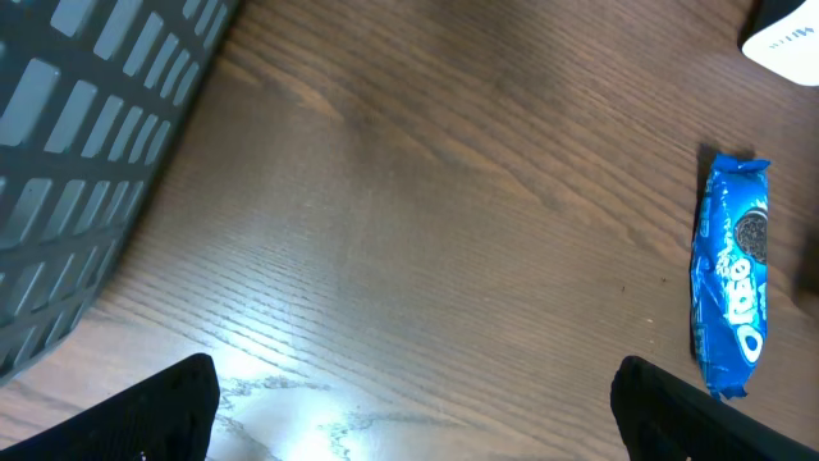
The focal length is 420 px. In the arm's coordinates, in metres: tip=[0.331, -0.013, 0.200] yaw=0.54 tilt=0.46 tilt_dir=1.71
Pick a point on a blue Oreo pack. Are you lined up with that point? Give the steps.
Blue Oreo pack: at (730, 258)
Going straight down, the gripper lands at: (355, 269)
Gap right in the image: about 0.296 m
Gap up in the image: about 0.008 m
Image right, in the arm's axes = (cos(yaw), sin(yaw)) = (cos(0.54), sin(0.54)) = (0.858, 0.514)
Image up, in the arm's axes = (-sin(yaw), cos(yaw)) = (-0.514, 0.858)
Move = gap right * image right + gap up * image up = 0.296 * (0.858, 0.514) + 0.008 * (-0.514, 0.858) = (0.250, 0.159) m
Goal = tip + move = (0.331, -0.013) + (0.250, 0.159) = (0.581, 0.146) m
Length of the move = sqrt(0.250^2 + 0.159^2) = 0.296 m
Lined up (within 0.02 m)? 0.296 >= 0.02, so no
